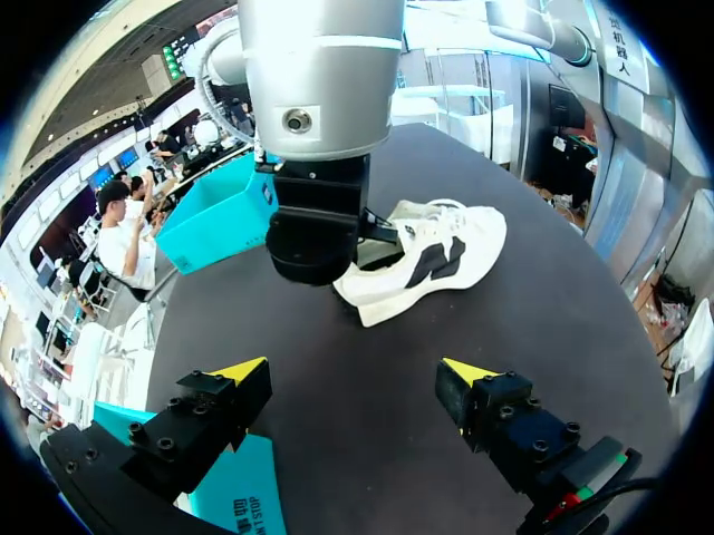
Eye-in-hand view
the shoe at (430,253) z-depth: 274 millimeters
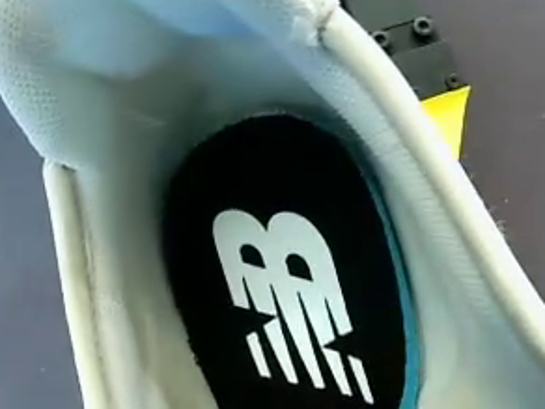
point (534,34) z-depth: 137 millimeters
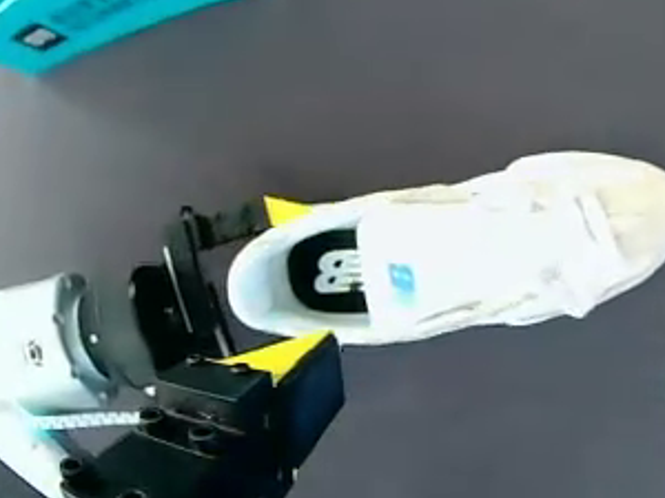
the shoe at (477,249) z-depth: 230 millimeters
